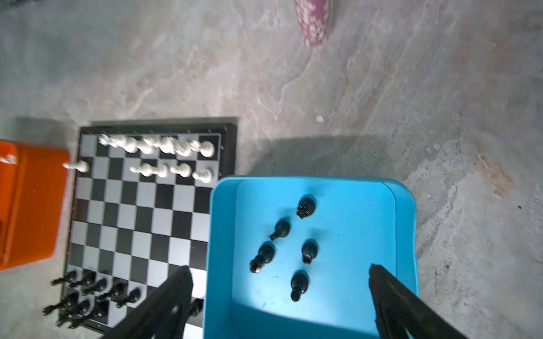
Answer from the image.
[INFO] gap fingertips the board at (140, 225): 26.0 cm.
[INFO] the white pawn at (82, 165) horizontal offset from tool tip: Left: 30.3 cm.
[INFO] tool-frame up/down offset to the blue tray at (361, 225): Down: 5.8 cm.
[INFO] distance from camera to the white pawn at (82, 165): 29.7 cm.
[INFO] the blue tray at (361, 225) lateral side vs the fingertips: Right.
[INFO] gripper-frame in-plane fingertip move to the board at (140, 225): Left: 19.1 cm and down: 10.1 cm.
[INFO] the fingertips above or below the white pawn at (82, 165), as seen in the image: Below.
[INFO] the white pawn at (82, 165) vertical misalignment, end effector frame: Down: 4.4 cm.
